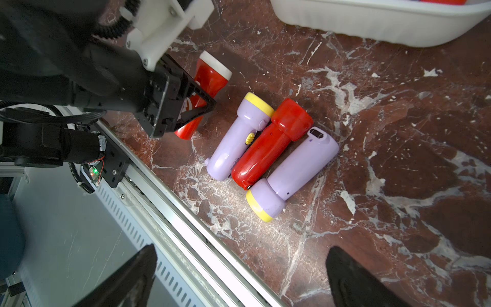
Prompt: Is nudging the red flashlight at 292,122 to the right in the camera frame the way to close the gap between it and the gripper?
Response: no

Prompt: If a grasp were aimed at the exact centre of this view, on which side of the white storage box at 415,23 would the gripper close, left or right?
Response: left

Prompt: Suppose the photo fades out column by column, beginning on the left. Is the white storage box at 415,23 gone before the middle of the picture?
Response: no

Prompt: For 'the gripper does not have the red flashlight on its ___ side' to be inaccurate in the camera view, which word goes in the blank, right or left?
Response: right

